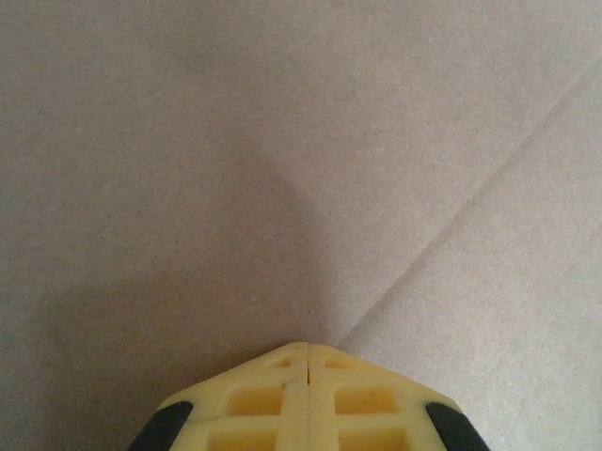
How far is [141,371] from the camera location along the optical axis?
80 mm

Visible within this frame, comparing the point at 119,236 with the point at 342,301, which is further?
the point at 342,301

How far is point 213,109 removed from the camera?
0.08 m

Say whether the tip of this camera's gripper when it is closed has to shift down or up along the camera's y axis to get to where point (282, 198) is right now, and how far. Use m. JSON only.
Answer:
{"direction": "up", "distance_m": 0.041}

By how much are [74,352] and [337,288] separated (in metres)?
0.06

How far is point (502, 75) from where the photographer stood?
12.2 centimetres

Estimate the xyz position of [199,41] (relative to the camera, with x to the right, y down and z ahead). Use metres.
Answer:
(-0.022, -0.041, 0.082)

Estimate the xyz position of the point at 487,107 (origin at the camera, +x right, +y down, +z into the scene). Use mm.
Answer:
(61, -39, 120)

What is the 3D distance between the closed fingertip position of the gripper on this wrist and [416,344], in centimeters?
3.8

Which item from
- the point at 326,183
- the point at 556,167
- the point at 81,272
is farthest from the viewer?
the point at 556,167

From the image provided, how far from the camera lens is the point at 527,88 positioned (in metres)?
0.13

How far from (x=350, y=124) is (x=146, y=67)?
0.05 meters

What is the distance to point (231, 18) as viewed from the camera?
0.279 feet

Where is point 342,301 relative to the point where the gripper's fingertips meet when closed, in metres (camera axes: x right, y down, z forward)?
(0.010, -0.014, 0.006)

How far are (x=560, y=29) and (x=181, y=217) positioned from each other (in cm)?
14.7

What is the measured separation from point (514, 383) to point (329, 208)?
0.317 ft

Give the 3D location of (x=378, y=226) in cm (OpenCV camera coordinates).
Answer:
(2.2, 0.0, 10.4)

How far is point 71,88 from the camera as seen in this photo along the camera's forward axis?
0.07 meters

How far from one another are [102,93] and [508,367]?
146 mm

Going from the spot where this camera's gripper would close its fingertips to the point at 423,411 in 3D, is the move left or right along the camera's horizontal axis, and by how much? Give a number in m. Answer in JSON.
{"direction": "right", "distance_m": 0.020}

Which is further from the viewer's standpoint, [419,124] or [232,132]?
[419,124]

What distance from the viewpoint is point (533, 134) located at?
12.9cm

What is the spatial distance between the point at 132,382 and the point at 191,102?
0.06 meters

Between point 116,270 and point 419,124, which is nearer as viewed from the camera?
point 116,270

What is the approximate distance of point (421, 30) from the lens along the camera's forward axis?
10.7 cm

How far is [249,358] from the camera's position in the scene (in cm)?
9.0

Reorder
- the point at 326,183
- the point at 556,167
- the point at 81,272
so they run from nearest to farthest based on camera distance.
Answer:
the point at 81,272 → the point at 326,183 → the point at 556,167
